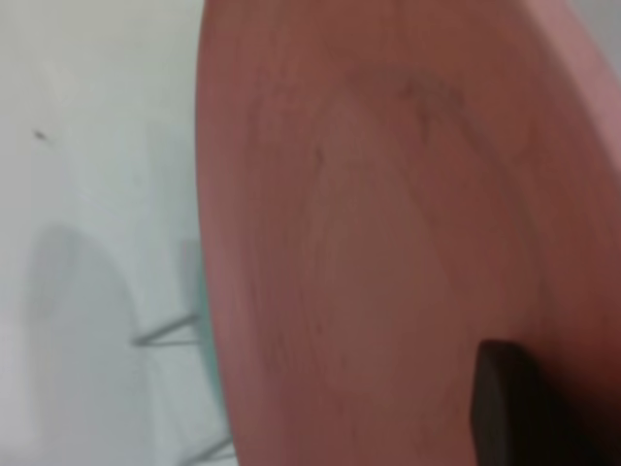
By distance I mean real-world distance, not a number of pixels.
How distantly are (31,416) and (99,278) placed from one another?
0.090 m

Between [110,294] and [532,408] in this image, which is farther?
[110,294]

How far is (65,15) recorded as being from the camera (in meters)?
0.417

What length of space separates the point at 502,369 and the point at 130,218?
33.5 centimetres

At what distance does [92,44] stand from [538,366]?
1.314 feet

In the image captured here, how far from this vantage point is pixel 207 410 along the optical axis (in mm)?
401

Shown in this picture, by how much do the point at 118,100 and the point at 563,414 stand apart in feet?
1.280

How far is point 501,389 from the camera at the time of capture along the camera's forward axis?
0.338 ft

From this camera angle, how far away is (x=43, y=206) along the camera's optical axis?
1.222ft

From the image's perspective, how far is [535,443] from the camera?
0.088m

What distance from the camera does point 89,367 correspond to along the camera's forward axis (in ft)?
1.193

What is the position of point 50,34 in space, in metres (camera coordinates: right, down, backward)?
(-0.174, -0.139, -0.407)

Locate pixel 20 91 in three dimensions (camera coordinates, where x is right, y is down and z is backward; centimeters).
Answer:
(-18.3, -9.4, -38.4)

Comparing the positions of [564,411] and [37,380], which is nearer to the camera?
[564,411]

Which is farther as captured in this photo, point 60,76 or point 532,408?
point 60,76

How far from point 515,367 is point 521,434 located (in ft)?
0.072

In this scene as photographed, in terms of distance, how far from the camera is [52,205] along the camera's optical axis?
0.376 m

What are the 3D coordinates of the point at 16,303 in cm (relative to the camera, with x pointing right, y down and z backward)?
(-16.9, 3.8, -34.9)

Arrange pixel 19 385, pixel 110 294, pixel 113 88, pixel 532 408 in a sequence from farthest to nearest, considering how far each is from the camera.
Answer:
1. pixel 113 88
2. pixel 110 294
3. pixel 19 385
4. pixel 532 408

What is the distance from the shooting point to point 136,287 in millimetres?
393

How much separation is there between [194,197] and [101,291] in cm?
9.9

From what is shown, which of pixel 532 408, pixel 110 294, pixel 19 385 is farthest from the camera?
pixel 110 294

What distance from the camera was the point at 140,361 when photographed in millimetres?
382
